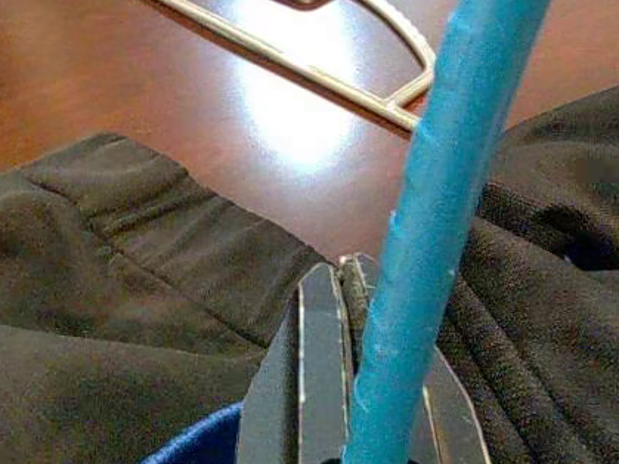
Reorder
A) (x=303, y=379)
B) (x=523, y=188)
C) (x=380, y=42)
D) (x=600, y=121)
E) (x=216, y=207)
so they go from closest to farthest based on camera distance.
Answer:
1. (x=303, y=379)
2. (x=523, y=188)
3. (x=600, y=121)
4. (x=216, y=207)
5. (x=380, y=42)

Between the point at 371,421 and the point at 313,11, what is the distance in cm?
32.5

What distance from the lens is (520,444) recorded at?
10.4cm

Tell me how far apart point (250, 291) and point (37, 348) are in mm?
67

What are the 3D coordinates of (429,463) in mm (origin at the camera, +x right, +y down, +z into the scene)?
(12, 24, 63)

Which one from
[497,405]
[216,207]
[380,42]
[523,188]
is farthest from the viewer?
[380,42]

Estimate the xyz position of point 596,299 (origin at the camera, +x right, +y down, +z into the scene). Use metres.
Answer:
(0.053, 0.012, 0.112)

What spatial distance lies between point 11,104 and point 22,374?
8.05 inches

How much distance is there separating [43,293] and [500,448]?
0.158 metres

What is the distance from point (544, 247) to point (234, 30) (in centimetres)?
24.4

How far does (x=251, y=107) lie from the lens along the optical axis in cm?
28.8

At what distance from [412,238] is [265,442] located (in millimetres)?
32

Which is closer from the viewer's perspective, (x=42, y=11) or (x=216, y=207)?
(x=216, y=207)

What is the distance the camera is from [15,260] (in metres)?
0.205

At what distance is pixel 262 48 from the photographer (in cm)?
31.7

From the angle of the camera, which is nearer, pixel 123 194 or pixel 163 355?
pixel 163 355

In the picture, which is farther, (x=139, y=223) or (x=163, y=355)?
(x=139, y=223)

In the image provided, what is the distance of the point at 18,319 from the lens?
197 millimetres

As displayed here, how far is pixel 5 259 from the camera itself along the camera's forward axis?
205mm

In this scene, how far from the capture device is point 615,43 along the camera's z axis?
306mm

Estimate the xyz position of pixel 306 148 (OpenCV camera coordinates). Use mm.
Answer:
(-1, -37, 262)

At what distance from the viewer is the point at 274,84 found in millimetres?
299

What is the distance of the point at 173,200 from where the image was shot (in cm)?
23.3
